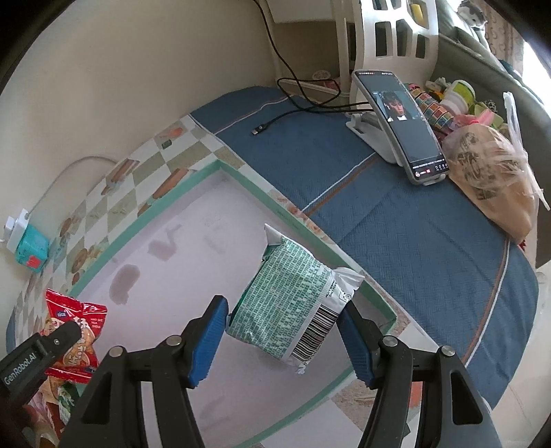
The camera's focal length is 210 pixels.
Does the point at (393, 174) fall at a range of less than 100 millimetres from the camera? Nope.
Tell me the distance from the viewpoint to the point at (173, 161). About 28.1 centimetres.
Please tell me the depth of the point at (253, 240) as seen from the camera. About 18.9 centimetres.
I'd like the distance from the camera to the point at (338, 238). About 18.2 centimetres.
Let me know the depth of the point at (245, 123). About 30.3 centimetres.
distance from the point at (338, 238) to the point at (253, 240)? About 7.6 centimetres.
